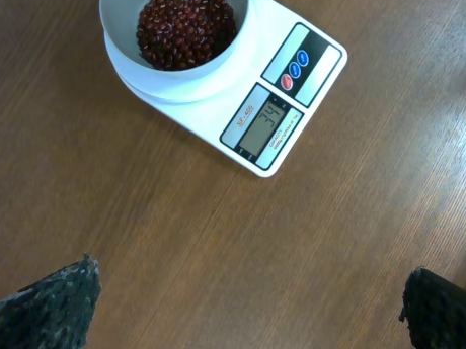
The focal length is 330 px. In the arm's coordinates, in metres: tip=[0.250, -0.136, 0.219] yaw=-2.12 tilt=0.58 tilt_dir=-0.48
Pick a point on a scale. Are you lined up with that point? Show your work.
Scale: pixel (248, 110)
Going straight down, the gripper lands at: (266, 230)
Error right in the image ≈ -0.018 m
Error up in the image ≈ 0.113 m
Image right, in the arm's axes = (cos(yaw), sin(yaw)) = (cos(-2.12), sin(-2.12)) = (-0.522, -0.853)
Image up, in the arm's axes = (-sin(yaw), cos(yaw)) = (0.853, -0.522)
Move = error right × image right + error up × image up = -0.018 × (-0.522, -0.853) + 0.113 × (0.853, -0.522) = (0.106, -0.044) m
Goal = tip + move = (0.250, -0.136) + (0.106, -0.044) = (0.356, -0.180) m
Distance to move = √(0.106² + (-0.044)²) = 0.115 m
Lined up (within 0.02 m)? 0.115 ≥ 0.02, so no
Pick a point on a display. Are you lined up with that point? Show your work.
Display: pixel (270, 115)
Going straight down, the gripper lands at: (266, 230)
Error right in the image ≈ 0.003 m
Error up in the image ≈ 0.110 m
Image right, in the arm's axes = (cos(yaw), sin(yaw)) = (cos(-2.12), sin(-2.12)) = (-0.522, -0.853)
Image up, in the arm's axes = (-sin(yaw), cos(yaw)) = (0.853, -0.522)
Move = error right × image right + error up × image up = 0.003 × (-0.522, -0.853) + 0.110 × (0.853, -0.522) = (0.092, -0.060) m
Goal = tip + move = (0.250, -0.136) + (0.092, -0.060) = (0.342, -0.196) m
Distance to move = √(0.092² + (-0.060)²) = 0.110 m
Lined up (within 0.02 m)? 0.110 ≥ 0.02, so no
